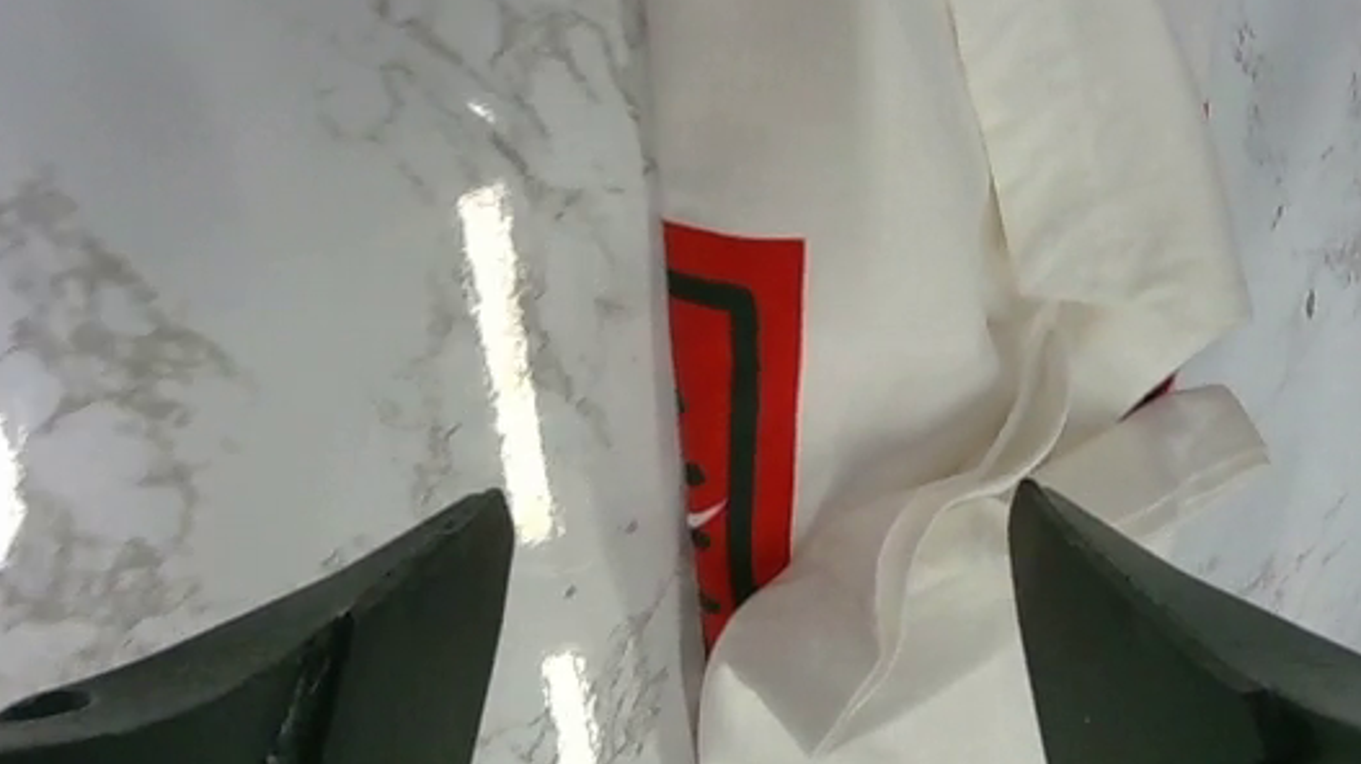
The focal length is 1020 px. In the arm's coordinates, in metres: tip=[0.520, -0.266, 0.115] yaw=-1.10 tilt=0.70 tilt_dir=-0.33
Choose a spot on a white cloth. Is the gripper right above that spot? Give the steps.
White cloth: at (920, 68)
Going straight down, the gripper lands at: (534, 311)
Offset right in the picture ≈ 0.100 m
Offset up in the picture ≈ 0.047 m
Picture right, in the arm's axes = (cos(yaw), sin(yaw)) = (cos(-1.10), sin(-1.10)) = (0.454, -0.891)
Picture up, in the arm's axes = (-sin(yaw), cos(yaw)) = (0.891, 0.454)
Move = offset right × picture right + offset up × picture up = 0.100 × (0.454, -0.891) + 0.047 × (0.891, 0.454) = (0.087, -0.068) m
Target = tip + move = (0.520, -0.266) + (0.087, -0.068) = (0.607, -0.334) m
Distance to move = √(0.087² + (-0.068)²) = 0.110 m
Lined up (within 0.02 m)? 0.110 ≥ 0.02, so no
